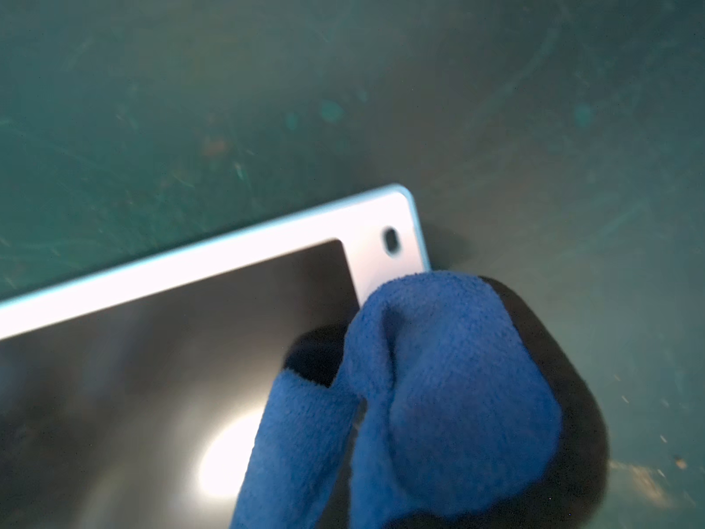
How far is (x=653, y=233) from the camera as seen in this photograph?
114mm

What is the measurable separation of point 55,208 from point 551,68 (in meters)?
0.198

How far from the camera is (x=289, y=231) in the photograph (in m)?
0.116

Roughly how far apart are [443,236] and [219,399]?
109 millimetres

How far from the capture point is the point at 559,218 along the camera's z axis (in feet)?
0.377

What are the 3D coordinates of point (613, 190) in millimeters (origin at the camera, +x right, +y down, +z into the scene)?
(109, -29, 113)

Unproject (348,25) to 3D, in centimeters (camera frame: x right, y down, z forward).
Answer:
(-0.1, -8.5, 11.0)

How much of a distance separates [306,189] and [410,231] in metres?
0.043

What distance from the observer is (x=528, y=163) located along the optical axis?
113 mm

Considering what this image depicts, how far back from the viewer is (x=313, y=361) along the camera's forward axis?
4.84 inches

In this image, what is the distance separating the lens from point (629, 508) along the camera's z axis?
12.8 cm

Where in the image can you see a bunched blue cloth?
(436, 389)

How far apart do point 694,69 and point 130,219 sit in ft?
0.766

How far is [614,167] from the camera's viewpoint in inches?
4.41

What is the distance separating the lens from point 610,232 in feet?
0.377
